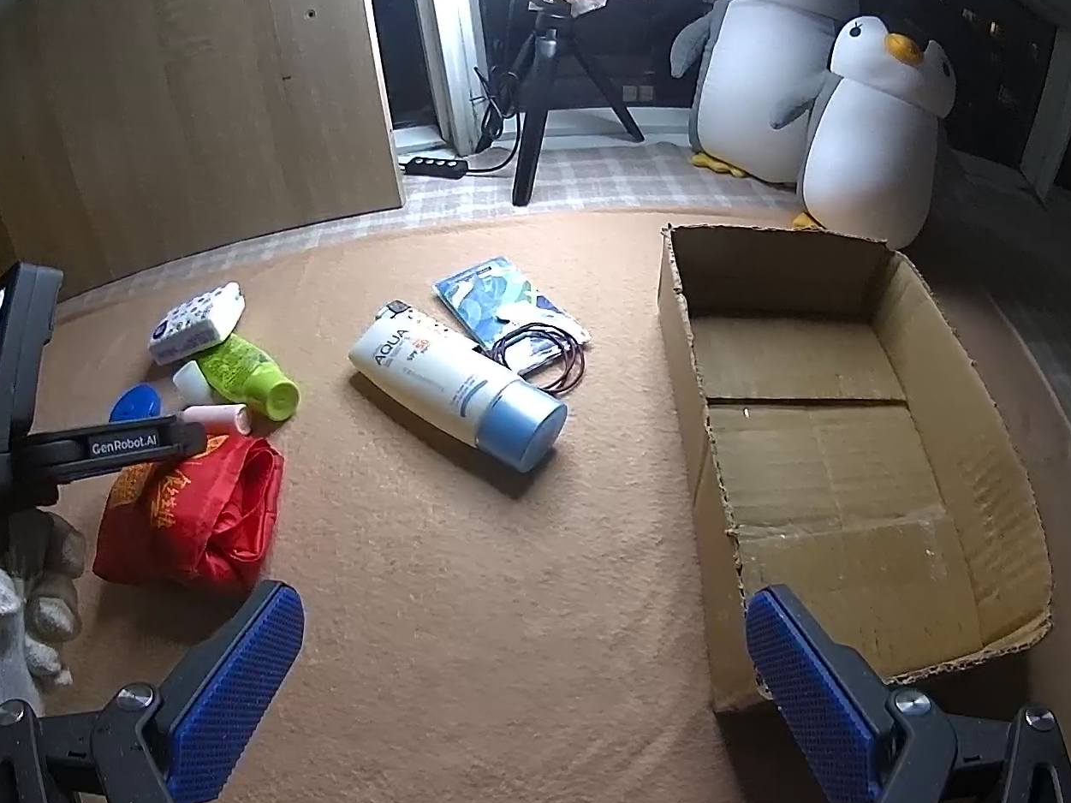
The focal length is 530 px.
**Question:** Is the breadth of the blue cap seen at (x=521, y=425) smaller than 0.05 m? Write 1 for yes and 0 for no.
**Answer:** 1

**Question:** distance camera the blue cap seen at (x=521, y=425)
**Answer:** 26.3 cm

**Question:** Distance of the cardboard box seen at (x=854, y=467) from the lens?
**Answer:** 25.5 cm

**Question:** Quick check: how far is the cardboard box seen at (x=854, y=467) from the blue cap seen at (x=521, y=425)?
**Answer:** 18.9 cm

